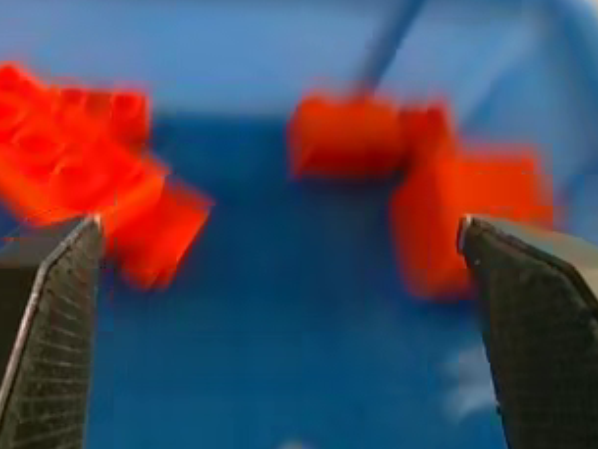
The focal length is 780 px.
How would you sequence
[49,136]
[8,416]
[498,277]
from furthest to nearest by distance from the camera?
1. [49,136]
2. [498,277]
3. [8,416]

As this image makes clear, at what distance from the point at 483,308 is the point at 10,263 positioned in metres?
0.058

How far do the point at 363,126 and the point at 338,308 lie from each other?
5.4 cm

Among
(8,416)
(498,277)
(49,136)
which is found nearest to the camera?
(8,416)

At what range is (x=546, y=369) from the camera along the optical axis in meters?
0.084

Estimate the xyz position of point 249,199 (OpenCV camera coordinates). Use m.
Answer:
(-0.014, -0.007, 0.217)

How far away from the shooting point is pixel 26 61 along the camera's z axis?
20.5cm

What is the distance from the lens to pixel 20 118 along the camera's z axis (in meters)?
0.185

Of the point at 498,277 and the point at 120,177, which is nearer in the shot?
the point at 498,277

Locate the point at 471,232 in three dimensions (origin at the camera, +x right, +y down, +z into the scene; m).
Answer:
(0.021, 0.001, 0.100)

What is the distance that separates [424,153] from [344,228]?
3.0cm

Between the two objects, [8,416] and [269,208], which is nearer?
[8,416]

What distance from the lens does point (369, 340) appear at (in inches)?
8.24

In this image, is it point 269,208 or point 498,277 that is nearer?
point 498,277

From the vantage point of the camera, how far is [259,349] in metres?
0.196

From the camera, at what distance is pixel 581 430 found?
77mm

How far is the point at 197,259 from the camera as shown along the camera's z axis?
0.663 feet

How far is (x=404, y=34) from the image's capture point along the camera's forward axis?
9.14 inches

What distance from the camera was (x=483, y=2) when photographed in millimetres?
222

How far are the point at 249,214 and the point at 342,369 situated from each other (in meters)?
0.047

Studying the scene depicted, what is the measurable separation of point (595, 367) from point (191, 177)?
0.152 metres

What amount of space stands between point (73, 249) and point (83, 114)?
12.3 cm

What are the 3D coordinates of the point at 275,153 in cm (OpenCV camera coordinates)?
(-0.7, -2.1, 22.8)
